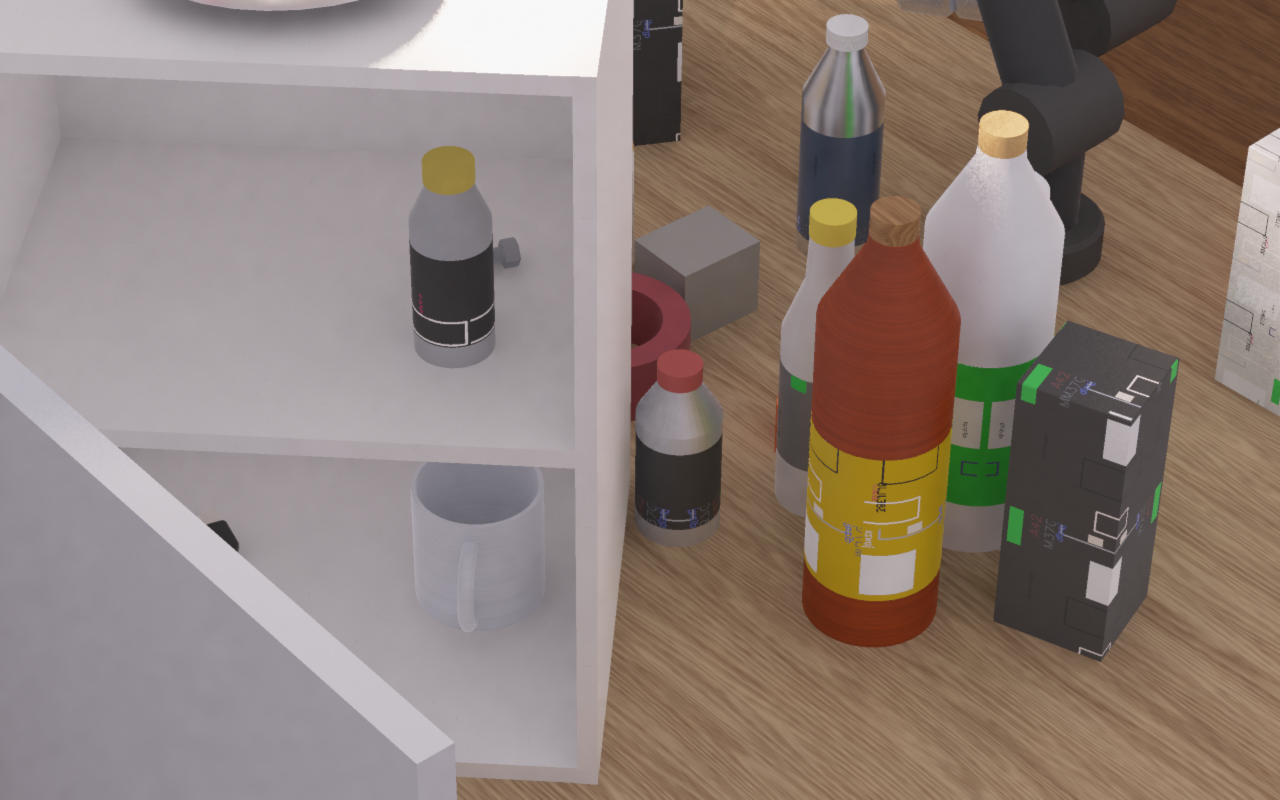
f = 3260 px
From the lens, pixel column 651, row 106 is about 252 centimetres away.
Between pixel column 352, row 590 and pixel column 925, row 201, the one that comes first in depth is pixel column 352, row 590.
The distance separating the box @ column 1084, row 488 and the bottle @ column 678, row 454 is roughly 27 centimetres.
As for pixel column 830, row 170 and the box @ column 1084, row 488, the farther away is pixel column 830, row 170.
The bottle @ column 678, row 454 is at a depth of 212 centimetres.
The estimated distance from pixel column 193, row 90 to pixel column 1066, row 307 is 69 centimetres.
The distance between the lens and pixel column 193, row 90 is 205 centimetres.
